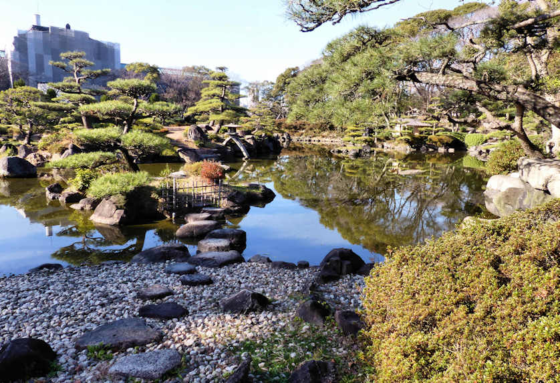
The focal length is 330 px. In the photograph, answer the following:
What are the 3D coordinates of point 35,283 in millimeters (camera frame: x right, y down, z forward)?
(-3907, 1477, 5309)

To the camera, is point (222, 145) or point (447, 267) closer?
point (447, 267)

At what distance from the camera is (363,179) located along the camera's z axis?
1708cm

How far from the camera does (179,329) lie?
3.75 metres

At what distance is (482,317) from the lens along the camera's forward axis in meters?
2.17

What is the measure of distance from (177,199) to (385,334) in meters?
9.04

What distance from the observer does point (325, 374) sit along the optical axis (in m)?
2.84

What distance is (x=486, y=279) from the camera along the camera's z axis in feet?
7.47

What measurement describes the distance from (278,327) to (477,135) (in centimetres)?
2979

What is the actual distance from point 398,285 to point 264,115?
32210 mm

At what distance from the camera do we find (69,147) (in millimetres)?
18297

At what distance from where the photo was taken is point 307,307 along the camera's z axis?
13.2 ft

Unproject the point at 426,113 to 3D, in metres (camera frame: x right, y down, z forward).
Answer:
(14.44, -7.66, 32.75)

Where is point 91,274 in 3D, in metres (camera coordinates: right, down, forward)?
(-3.31, 1.46, 5.84)

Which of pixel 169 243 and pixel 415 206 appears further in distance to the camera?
pixel 415 206

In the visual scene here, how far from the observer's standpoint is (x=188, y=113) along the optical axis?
83.6 feet

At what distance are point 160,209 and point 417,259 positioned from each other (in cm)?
907

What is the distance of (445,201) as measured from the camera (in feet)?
41.0

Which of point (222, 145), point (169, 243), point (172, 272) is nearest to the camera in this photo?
point (172, 272)

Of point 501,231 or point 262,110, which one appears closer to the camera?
point 501,231

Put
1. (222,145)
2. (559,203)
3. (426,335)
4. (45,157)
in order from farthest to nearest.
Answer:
1. (222,145)
2. (45,157)
3. (559,203)
4. (426,335)

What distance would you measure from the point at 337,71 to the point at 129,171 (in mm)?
7908

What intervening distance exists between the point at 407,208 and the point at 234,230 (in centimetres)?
652
